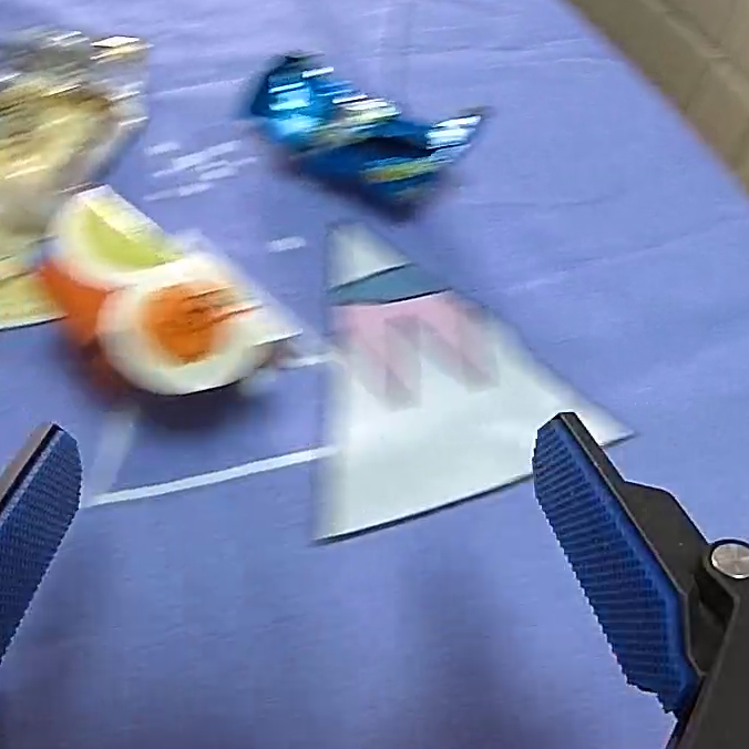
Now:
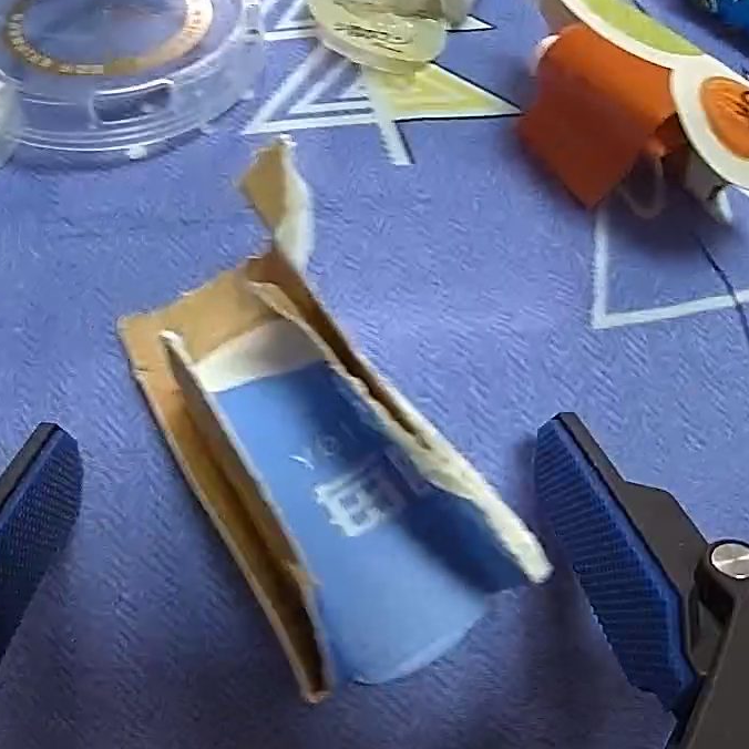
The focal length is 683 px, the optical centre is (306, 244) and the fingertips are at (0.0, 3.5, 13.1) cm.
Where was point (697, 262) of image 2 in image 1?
[214, 437]
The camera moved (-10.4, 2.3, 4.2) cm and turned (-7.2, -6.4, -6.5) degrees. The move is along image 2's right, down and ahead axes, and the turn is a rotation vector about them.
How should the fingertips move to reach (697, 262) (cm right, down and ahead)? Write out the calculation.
Match in image 1: (214, 437)
Lens distortion: too large to triangulate
Depth ≈ 14.3 cm
Right of the camera ≈ 9.3 cm
Down from the camera ≈ 0.4 cm
Offset = (right, down, depth) − fingertips = (9.3, 0.4, 14.3) − (0.0, 3.5, 13.1) = (9.3, -3.1, 1.2) cm
Would the fingertips close on that exact spot? no
